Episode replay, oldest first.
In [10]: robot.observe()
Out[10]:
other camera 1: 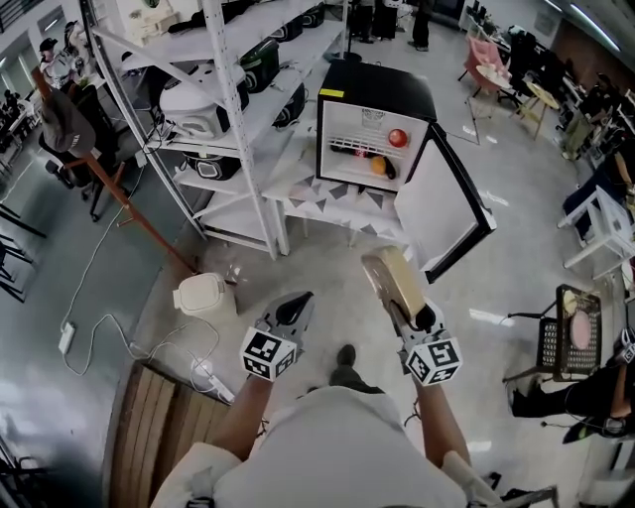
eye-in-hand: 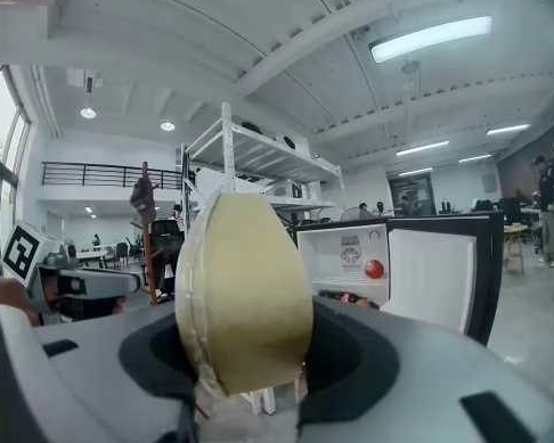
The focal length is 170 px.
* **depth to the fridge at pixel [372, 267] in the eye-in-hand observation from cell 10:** 0.68 meters.
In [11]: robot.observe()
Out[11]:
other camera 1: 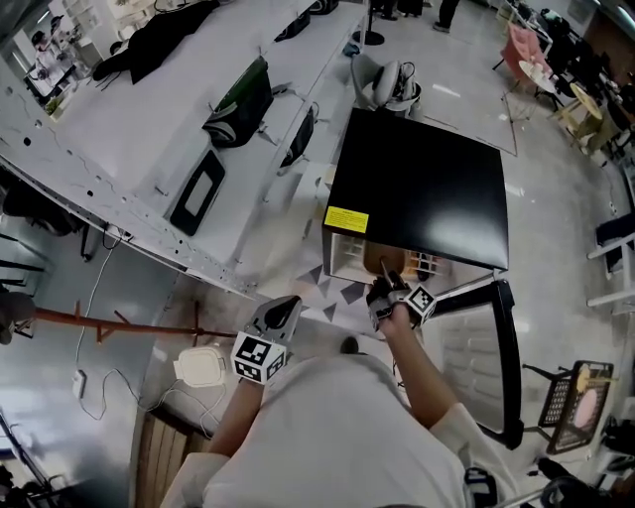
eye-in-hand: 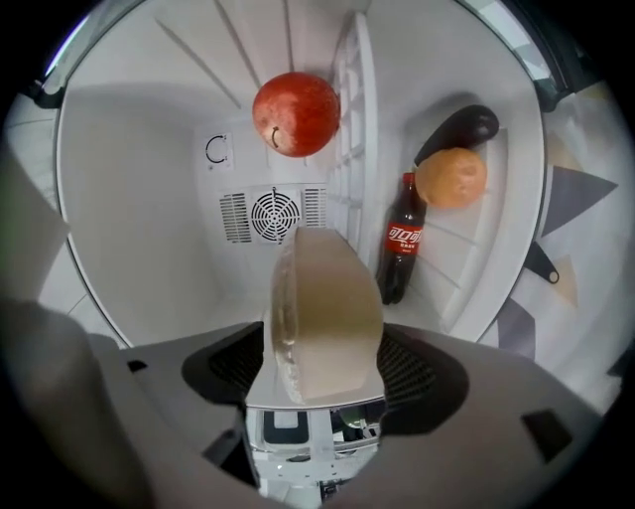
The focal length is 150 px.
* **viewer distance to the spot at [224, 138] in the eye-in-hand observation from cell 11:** 0.18 meters.
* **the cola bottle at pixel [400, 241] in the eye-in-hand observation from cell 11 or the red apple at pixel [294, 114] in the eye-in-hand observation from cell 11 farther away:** The cola bottle.
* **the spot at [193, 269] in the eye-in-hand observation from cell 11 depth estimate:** 0.21 meters.
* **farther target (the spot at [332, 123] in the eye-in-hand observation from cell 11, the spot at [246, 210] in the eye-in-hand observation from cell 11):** The spot at [246, 210] in the eye-in-hand observation from cell 11.
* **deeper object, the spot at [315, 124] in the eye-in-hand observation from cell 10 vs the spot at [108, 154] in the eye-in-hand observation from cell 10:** The spot at [108, 154] in the eye-in-hand observation from cell 10.
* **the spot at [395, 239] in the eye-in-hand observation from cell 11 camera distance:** 0.23 meters.
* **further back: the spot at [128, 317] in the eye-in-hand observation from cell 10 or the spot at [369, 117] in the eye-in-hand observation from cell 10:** The spot at [369, 117] in the eye-in-hand observation from cell 10.
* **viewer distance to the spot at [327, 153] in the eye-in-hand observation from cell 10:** 3.74 meters.
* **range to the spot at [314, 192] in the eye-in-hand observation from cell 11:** 0.23 meters.
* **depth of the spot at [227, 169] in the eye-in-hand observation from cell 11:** 0.20 meters.
